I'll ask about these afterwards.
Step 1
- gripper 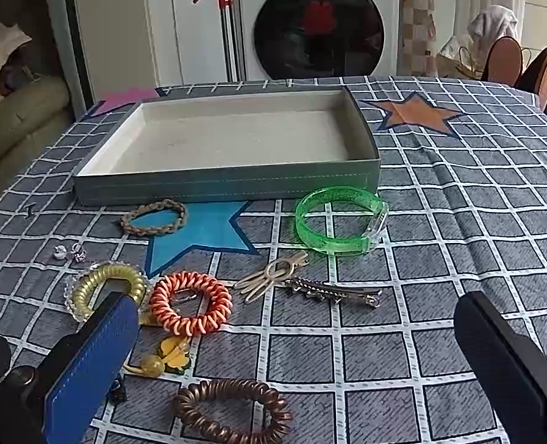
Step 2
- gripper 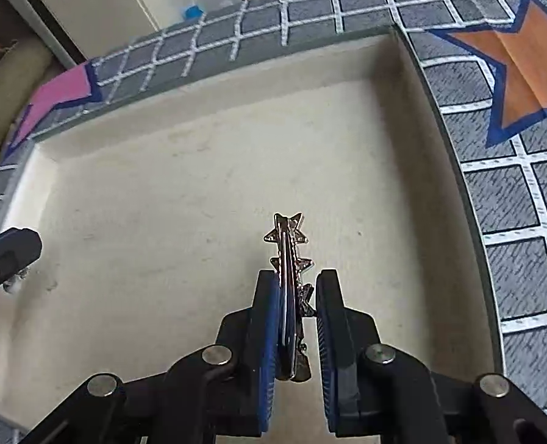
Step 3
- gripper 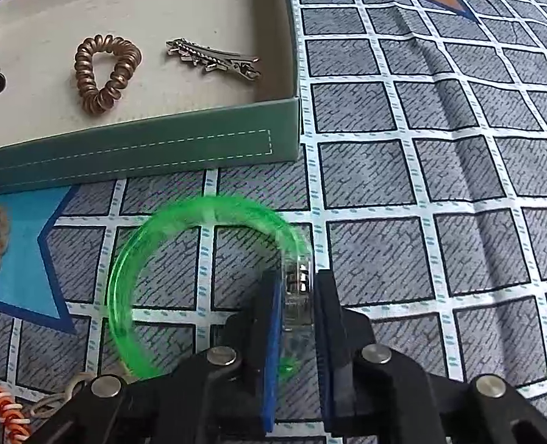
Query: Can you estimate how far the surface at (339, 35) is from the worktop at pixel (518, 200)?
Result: Around 13.6 cm
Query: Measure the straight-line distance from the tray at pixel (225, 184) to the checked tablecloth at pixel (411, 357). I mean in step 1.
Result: Around 20.6 cm
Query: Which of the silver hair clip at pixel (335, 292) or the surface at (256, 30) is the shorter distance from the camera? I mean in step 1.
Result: The silver hair clip at pixel (335, 292)
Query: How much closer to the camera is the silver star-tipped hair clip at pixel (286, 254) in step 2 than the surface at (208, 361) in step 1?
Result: 7.5 cm
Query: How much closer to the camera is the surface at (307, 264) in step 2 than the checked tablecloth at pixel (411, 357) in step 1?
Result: 6.1 cm
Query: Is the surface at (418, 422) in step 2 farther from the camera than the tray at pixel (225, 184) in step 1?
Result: No
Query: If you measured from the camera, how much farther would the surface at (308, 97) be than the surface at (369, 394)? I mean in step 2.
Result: Around 14.6 cm
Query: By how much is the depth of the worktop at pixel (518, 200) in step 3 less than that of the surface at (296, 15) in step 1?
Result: 108.0 cm
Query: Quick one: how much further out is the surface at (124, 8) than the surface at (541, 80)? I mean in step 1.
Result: Around 20.4 cm
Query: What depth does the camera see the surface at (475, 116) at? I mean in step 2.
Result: Around 17.1 cm
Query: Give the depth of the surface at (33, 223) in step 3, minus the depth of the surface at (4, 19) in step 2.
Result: -66.0 cm
